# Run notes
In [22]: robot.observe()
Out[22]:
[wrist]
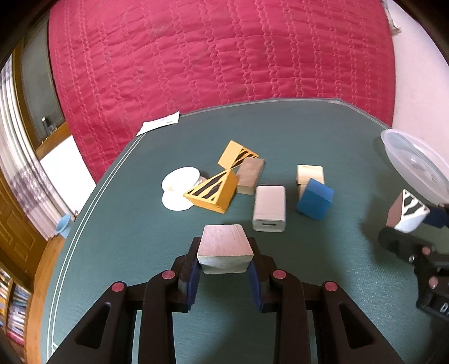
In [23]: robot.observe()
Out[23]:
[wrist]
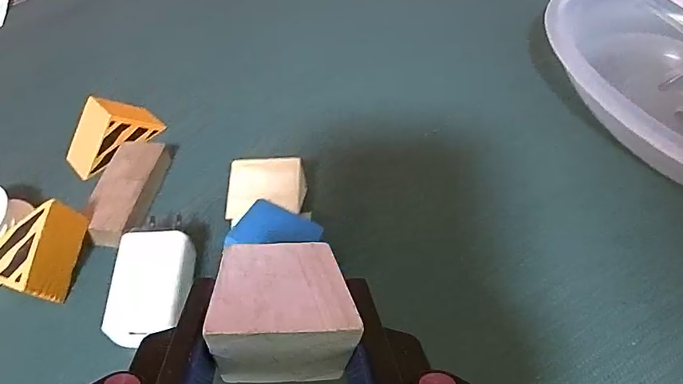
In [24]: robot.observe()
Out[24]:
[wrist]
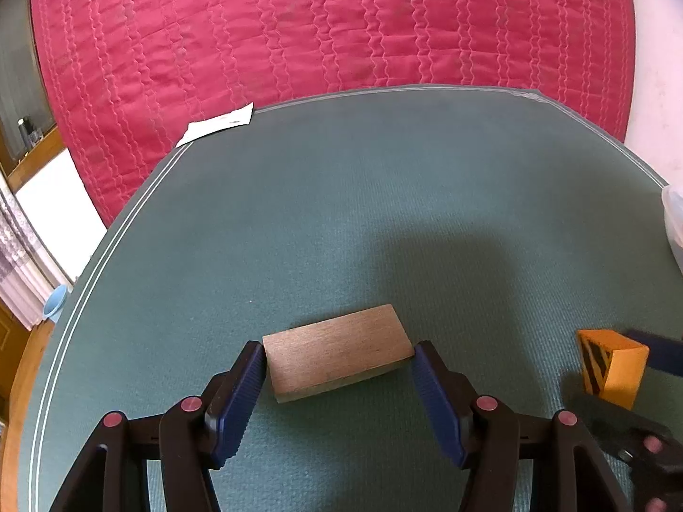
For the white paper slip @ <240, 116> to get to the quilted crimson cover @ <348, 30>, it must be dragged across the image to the right.
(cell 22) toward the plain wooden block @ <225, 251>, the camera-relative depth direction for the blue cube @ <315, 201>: closer
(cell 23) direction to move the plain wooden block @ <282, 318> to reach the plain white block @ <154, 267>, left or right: left
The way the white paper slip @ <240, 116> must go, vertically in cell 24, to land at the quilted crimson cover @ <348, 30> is up.
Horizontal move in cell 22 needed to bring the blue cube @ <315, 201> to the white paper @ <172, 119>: left.
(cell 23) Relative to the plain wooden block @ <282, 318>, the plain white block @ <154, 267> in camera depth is farther.
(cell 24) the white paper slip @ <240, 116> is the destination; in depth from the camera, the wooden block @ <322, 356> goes farther
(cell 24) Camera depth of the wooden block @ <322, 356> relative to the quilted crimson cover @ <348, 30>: closer.
